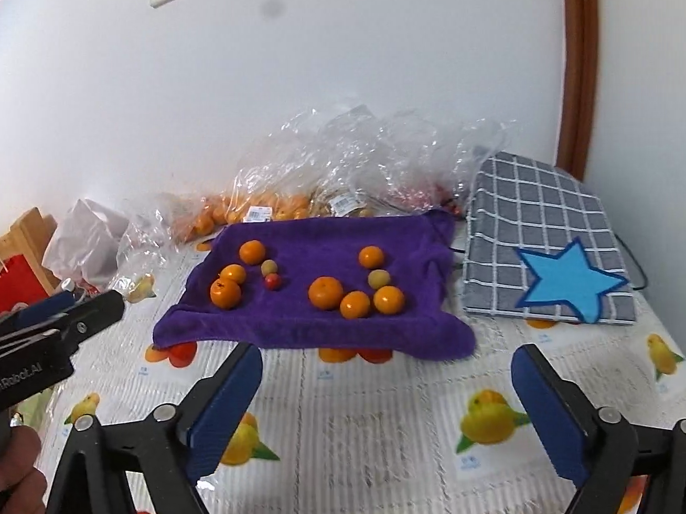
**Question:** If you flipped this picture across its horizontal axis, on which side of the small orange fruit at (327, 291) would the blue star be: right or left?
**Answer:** right

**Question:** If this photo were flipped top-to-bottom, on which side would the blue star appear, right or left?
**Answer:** right

